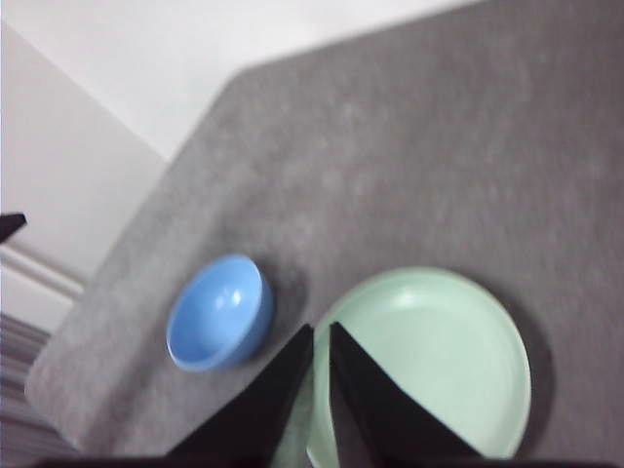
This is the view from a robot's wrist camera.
Can you tell how far the blue bowl @ (219, 312) is from the camera, in centimeters?
=> approximately 54.5 cm
What's the extra depth of the spot at pixel (391, 186) beyond the spot at pixel (392, 346), in centimeters?
=> approximately 12.0 cm
Range to the spot at pixel (292, 165), in centimeters?
=> approximately 66.6 cm
The blue bowl @ (219, 312) to the spot at pixel (240, 116), how far, in centimeters?
=> approximately 45.8 cm
Quick one: depth of the spot at pixel (240, 116), in centimeters?
=> approximately 86.4 cm
Distance, the spot at pixel (292, 165) to the spot at pixel (275, 204), in centimeters?
=> approximately 7.2 cm
How far into the scene is the spot at pixel (275, 204), counting from the camera, in centimeters?
=> approximately 63.6 cm
Please report how much more distance separates the camera from the spot at pixel (199, 390) than from the spot at pixel (424, 428). In centimeters, please.
=> approximately 43.8 cm
